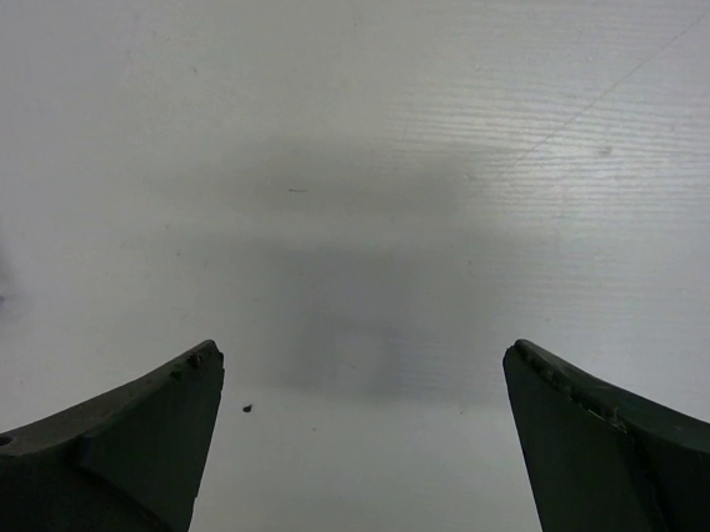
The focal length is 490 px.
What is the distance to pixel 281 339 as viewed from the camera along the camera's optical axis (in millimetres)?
270

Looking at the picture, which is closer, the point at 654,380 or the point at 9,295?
the point at 654,380

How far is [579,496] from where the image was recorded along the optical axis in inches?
3.74

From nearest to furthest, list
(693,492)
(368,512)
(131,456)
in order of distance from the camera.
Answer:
(693,492)
(131,456)
(368,512)

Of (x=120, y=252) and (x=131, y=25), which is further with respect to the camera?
(x=120, y=252)

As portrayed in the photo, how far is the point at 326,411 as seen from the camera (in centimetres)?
27.3

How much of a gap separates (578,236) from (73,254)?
27.4cm

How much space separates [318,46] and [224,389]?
0.625 ft

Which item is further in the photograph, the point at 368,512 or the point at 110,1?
the point at 368,512

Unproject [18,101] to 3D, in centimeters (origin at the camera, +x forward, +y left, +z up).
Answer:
(27.5, 18.5, 9.0)

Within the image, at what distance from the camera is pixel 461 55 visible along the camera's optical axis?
22.6cm

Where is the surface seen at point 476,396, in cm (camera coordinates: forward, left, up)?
(25.4, -6.4, -6.8)

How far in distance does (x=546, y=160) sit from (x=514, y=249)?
1.73 inches

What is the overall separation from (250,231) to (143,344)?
97 millimetres

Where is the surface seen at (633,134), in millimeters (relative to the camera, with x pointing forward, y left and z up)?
(218, -126, 60)

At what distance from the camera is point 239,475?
292mm

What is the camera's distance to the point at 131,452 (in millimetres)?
92

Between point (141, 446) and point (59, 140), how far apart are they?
0.786 feet

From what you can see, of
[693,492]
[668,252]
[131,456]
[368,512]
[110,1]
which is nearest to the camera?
[693,492]

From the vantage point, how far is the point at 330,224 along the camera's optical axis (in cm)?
25.2

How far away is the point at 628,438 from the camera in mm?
77

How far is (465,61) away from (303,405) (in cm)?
19.6

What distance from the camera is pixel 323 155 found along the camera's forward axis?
24.7 centimetres
